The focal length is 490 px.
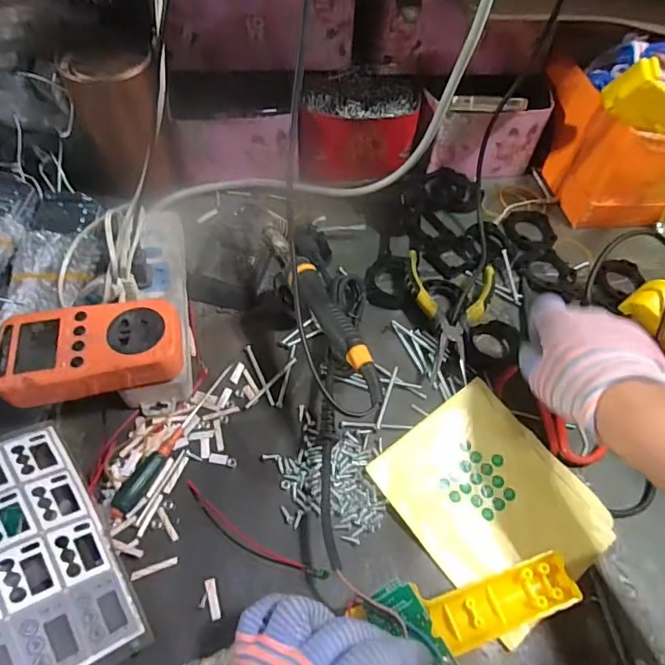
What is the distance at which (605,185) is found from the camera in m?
0.524

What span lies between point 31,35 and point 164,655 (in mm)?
547

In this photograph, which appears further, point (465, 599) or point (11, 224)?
point (11, 224)

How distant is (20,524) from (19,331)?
0.454ft

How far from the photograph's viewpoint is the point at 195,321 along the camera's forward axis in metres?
0.456

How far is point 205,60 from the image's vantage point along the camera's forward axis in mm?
533

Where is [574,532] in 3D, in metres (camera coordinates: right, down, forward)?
(0.182, 0.150, 0.367)

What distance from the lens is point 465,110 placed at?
1.656 feet

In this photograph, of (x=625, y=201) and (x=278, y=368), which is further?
(x=625, y=201)

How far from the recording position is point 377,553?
35.5 centimetres

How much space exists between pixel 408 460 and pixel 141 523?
0.673 ft

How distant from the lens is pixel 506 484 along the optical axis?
0.383 m

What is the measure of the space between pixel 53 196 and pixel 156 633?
1.370 ft

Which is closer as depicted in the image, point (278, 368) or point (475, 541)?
point (475, 541)

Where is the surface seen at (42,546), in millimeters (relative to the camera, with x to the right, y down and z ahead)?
(-188, 139, 318)

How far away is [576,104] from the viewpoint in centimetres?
55.1

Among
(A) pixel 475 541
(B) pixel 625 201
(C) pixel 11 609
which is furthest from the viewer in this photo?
(B) pixel 625 201

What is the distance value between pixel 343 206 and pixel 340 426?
261 millimetres

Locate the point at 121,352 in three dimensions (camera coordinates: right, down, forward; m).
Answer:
(-0.154, 0.015, 0.358)

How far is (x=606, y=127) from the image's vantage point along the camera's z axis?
0.505 m

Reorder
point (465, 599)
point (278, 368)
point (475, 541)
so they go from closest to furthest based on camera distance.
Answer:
point (465, 599), point (475, 541), point (278, 368)

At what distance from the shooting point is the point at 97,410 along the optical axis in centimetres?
40.6

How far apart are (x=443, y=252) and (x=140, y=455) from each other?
0.359 meters
